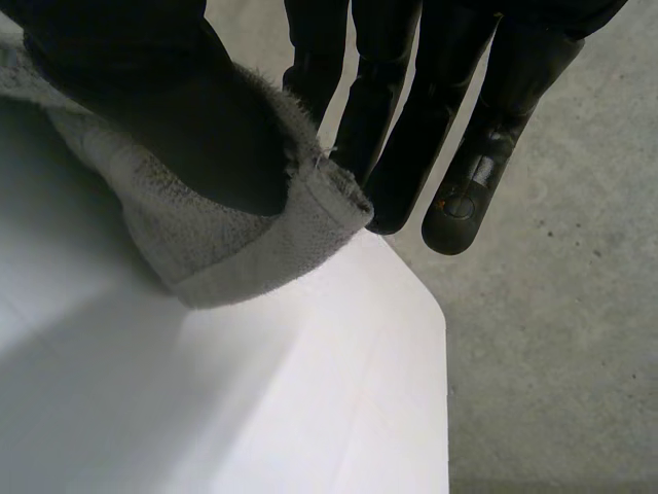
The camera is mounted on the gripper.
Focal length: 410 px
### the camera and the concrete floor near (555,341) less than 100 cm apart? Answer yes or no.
Yes

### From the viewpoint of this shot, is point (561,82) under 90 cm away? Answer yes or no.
Yes

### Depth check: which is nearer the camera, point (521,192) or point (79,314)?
point (79,314)

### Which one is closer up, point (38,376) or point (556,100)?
point (38,376)

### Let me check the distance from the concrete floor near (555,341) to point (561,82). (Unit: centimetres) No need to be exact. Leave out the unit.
41

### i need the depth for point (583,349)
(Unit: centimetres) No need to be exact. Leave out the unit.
67

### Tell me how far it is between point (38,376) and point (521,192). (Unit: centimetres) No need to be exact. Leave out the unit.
63

